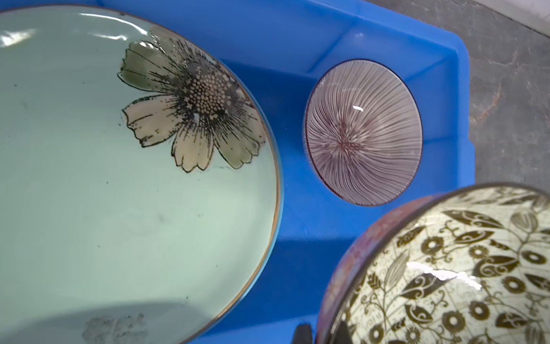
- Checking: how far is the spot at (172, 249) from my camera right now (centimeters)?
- Roughly 19.3 centimetres
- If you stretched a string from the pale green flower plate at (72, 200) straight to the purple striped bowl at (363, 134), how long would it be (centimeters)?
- Roughly 22.8 centimetres
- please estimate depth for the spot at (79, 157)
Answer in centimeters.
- Roughly 18.5 centimetres
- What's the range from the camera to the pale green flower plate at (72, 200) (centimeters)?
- Roughly 18.2 centimetres
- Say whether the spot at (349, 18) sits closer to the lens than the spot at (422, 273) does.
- No
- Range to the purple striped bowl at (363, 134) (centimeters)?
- Roughly 26.0 centimetres
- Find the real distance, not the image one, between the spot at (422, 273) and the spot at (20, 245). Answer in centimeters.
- Roughly 21.9 centimetres
